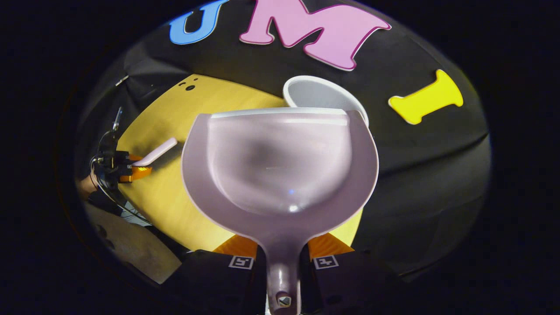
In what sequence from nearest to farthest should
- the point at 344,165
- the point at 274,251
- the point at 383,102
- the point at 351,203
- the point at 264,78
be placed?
the point at 274,251 < the point at 351,203 < the point at 344,165 < the point at 383,102 < the point at 264,78

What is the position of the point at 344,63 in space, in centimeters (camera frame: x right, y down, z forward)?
(17.9, -31.5, 27.3)

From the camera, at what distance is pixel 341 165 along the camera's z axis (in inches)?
6.67

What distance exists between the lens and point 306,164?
176 mm

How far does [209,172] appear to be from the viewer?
16.1 cm

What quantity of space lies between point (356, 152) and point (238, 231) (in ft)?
0.558

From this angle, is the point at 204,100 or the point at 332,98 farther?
the point at 204,100

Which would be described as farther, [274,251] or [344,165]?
[344,165]

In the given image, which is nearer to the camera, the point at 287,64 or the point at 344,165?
the point at 344,165

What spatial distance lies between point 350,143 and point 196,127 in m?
0.209

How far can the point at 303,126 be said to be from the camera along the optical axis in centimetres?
17.6

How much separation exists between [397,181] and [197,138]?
846 mm

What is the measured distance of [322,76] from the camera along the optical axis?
369 millimetres

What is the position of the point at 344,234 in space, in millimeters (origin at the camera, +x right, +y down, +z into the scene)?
(229, 303, 404)

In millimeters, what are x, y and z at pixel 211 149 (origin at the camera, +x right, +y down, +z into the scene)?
(-93, -17, 173)

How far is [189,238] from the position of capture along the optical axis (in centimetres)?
30.8

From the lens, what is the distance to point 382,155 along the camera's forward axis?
1.967 feet

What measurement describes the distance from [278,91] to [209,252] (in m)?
0.647

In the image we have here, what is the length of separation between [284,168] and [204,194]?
102mm

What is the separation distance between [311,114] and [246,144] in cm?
9.7

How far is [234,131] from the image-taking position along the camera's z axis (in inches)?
6.98

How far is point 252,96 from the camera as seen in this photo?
59.4 cm

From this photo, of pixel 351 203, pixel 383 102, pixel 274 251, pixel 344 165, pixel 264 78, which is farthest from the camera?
pixel 264 78
